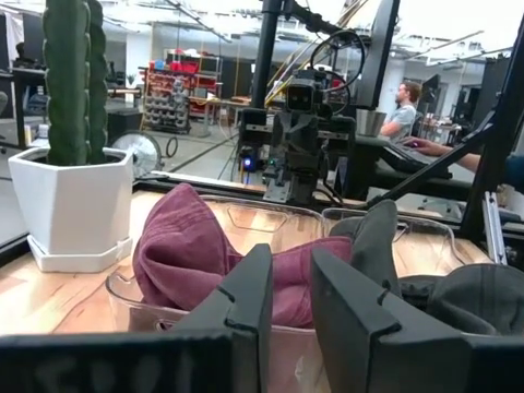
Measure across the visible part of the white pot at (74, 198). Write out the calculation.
Real span ≈ 14.1 cm
Edges: (21, 210), (129, 210)
Apparent span = 129 − 21 = 108 px
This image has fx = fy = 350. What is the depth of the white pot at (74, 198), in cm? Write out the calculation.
Distance = focal length × real span / apparent span = 350 × 14.1 / 108 = 45.7 cm
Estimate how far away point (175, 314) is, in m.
0.271
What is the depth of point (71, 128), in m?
0.426
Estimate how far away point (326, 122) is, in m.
0.668
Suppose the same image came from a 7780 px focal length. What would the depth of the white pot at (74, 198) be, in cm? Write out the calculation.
Distance = focal length × real span / apparent span = 7780 × 14.1 / 108 = 1015.7 cm
